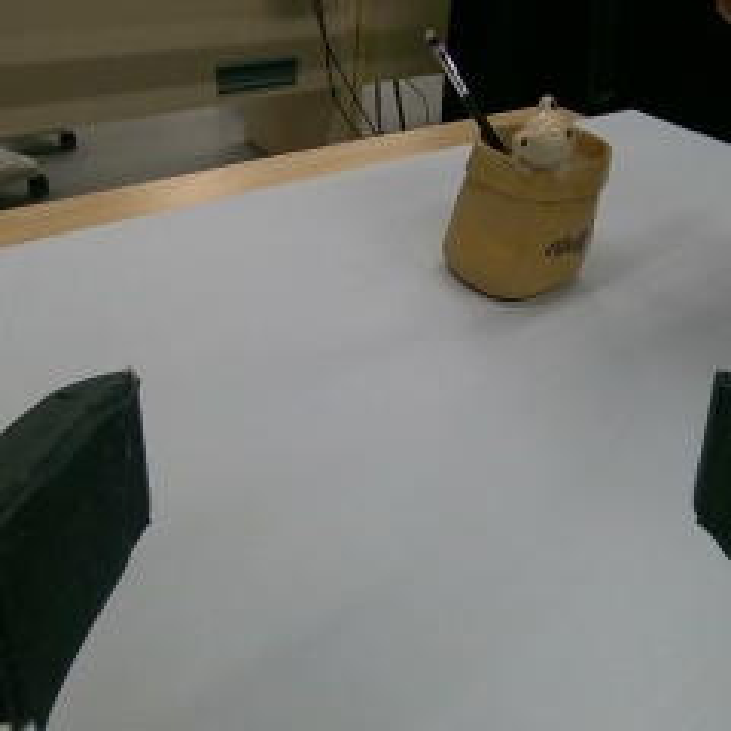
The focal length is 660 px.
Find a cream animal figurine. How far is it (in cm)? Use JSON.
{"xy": [546, 135], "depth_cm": 31.0}
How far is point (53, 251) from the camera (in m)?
0.39
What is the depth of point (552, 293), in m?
0.38
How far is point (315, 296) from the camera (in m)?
0.36
